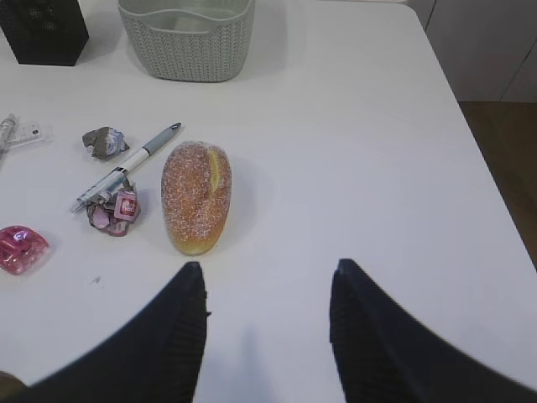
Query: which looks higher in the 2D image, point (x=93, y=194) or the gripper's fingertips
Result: Point (x=93, y=194)
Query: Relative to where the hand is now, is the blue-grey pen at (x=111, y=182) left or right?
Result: Left
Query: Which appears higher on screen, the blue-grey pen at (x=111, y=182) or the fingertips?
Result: The blue-grey pen at (x=111, y=182)
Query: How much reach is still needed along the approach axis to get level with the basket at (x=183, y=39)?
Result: Around 39.3cm
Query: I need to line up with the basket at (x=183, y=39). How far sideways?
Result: 8.5cm to the left
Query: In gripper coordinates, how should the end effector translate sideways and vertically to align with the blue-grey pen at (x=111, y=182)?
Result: 14.8cm to the left; 9.3cm down
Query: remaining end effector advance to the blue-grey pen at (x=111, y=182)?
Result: Around 27.8cm
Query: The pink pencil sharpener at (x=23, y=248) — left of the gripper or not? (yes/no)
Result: Yes
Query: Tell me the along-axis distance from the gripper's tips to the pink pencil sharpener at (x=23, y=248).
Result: Around 20.2cm
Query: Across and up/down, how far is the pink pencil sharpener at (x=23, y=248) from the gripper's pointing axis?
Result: 20.1cm to the left; 11.9cm down
